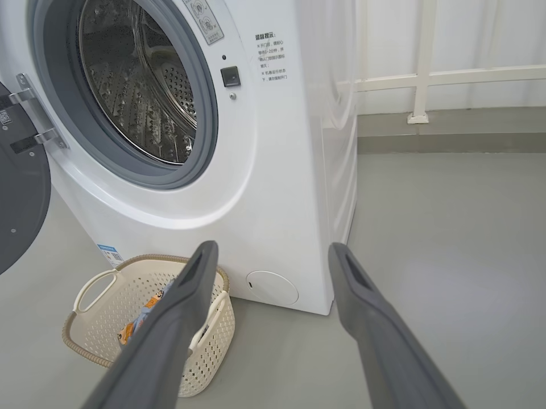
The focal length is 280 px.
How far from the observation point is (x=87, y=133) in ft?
1.613

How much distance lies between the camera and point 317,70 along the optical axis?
32.2cm

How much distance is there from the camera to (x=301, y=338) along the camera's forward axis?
1.743 feet

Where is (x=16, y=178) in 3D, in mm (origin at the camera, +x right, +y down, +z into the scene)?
(-444, -46, 466)

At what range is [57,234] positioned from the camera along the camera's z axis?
3.327ft

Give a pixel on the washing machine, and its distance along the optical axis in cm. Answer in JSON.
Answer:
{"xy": [264, 187], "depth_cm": 39.4}

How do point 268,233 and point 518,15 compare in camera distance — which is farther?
point 518,15

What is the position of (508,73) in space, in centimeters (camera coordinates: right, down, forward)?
(73.8, -41.1, 88.2)

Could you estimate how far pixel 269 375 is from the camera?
48.7 cm

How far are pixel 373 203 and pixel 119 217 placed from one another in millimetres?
652

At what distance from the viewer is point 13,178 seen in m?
0.463

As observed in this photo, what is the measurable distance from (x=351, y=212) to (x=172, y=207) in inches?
17.28

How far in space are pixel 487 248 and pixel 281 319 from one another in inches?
18.43

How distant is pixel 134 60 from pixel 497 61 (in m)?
1.093

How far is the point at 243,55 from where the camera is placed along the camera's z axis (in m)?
0.312

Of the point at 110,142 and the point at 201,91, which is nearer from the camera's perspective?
the point at 201,91

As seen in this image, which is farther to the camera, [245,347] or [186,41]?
[245,347]

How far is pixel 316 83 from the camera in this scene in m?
0.324
